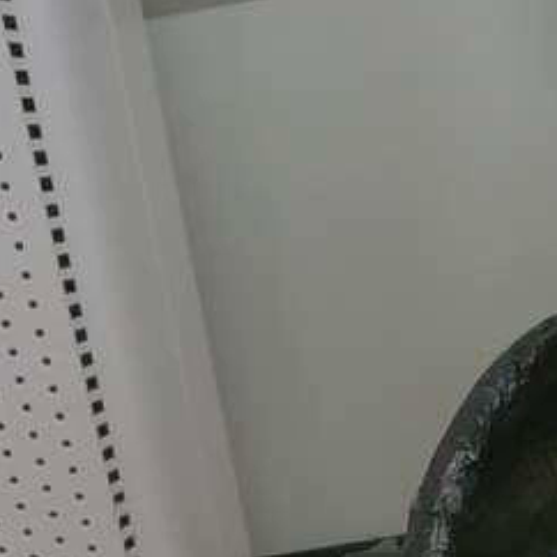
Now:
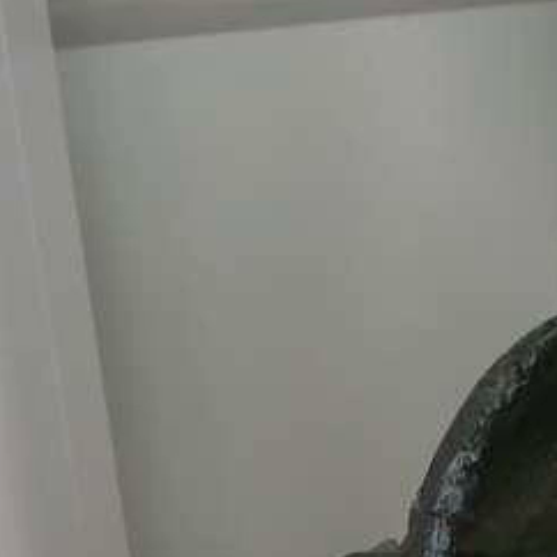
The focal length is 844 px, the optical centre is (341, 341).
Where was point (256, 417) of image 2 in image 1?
[346, 372]
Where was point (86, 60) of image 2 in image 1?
[163, 31]
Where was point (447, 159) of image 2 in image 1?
[524, 106]
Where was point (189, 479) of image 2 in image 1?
[284, 435]
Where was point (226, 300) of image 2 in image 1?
[311, 259]
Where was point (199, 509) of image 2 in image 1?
[294, 464]
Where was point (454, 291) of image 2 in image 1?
[536, 237]
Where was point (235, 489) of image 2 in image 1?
[329, 442]
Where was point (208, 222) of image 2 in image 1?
[290, 183]
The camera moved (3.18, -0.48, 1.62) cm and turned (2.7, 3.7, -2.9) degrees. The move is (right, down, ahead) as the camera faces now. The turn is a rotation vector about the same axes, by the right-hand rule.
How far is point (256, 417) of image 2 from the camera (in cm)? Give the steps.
Match in image 1: (346, 372)
Lens distortion: small
Corrected for the turn = (346, 372) rotated by (-2.7, -3.7, 2.9) degrees = (289, 411)
Shift in x = 289 - 256 = 33 px
Pixels from centre = 289 - 341 = -52 px
Depth = (focal length * move right - pixels from centre * move ahead) / shift = (844 * 3.18 - (-52) * 1.62) / 33 = (2683.92 - (-84.24)) / 33 = 2768.16 / 33 = 83.9 cm
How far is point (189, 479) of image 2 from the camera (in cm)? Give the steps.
Match in image 1: (284, 435)
Lens distortion: small
Corrected for the turn = (284, 435) rotated by (-2.7, -3.7, 2.9) degrees = (223, 472)
Shift in x = 223 - 189 = 34 px
Pixels from centre = 223 - 341 = -118 px
Depth = (focal length * move right - pixels from centre * move ahead) / shift = (844 * 3.18 - (-118) * 1.62) / 34 = (2683.92 - (-191.16)) / 34 = 2875.08 / 34 = 84.6 cm
